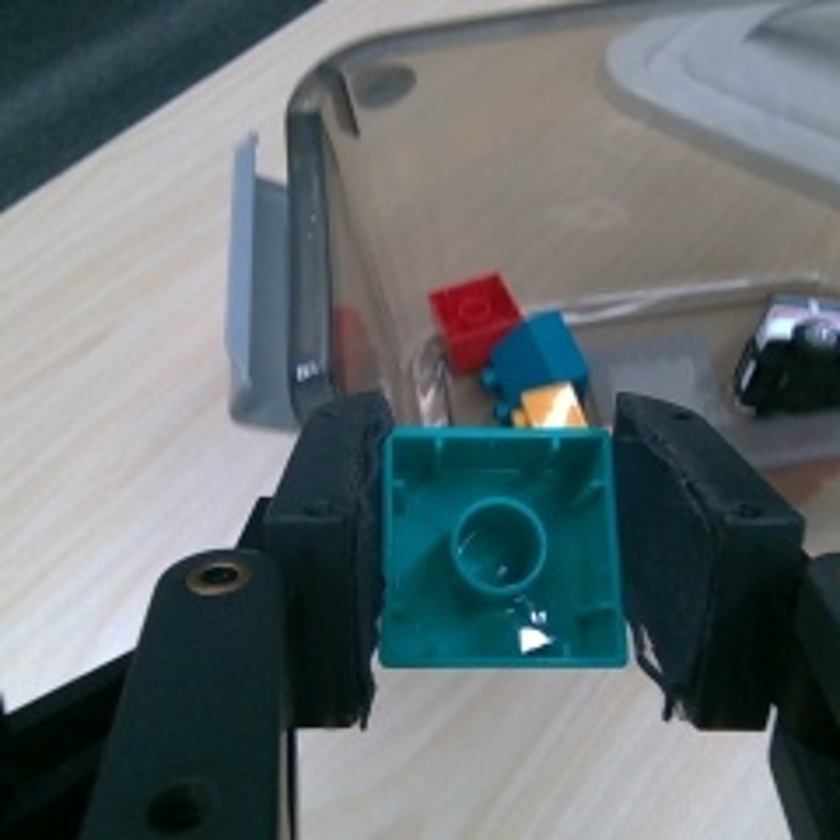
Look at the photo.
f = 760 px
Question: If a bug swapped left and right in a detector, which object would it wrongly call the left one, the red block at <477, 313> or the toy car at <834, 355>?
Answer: the toy car

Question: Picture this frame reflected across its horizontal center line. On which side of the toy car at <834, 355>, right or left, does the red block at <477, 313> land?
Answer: left

